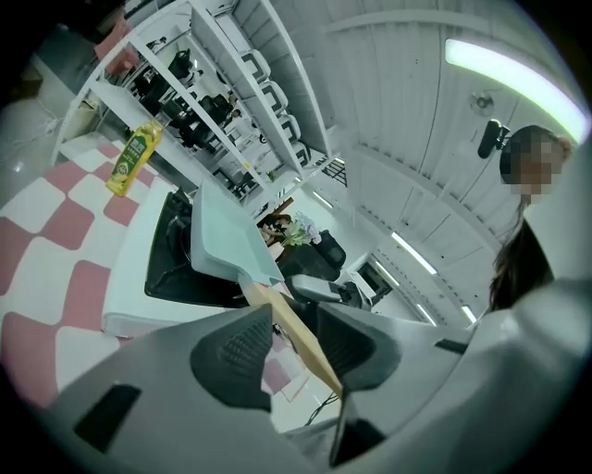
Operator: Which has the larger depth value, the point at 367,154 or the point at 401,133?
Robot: The point at 367,154.
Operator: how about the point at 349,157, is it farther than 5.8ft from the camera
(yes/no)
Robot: Yes.
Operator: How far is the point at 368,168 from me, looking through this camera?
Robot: 7.9ft.
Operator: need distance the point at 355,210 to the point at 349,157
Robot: 6.0ft.
